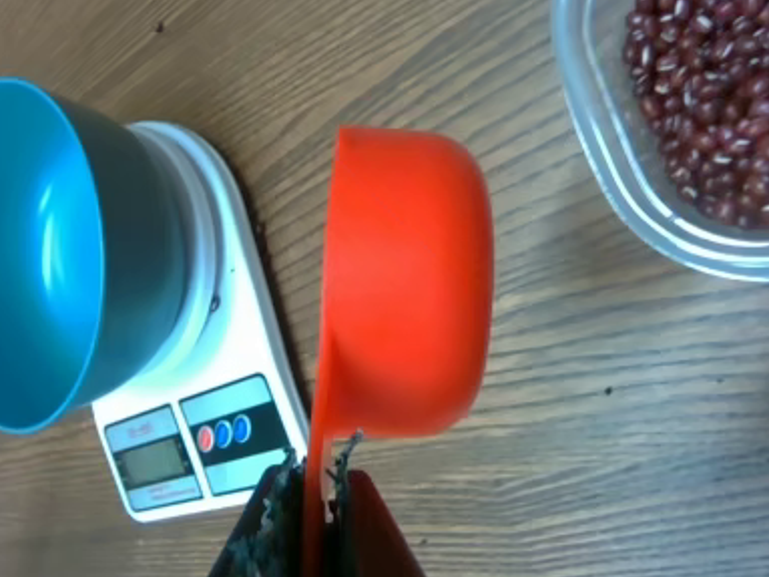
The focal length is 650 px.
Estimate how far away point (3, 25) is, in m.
0.50
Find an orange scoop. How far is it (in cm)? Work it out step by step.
Position in the image: (408, 258)
Edge pixels: (319, 357), (483, 371)
Size in pixels = √((483 - 319)² + (371 - 357)²) = 165 px
True size ≈ 2.4 cm
Depth = focal length × true size / size in pixels = 650 × 2.4 / 165 = 9.5 cm
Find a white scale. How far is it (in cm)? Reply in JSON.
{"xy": [199, 423], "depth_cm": 34.9}
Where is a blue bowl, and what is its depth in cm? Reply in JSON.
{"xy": [51, 228], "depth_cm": 38.4}
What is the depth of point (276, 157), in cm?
34.3
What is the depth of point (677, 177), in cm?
19.7
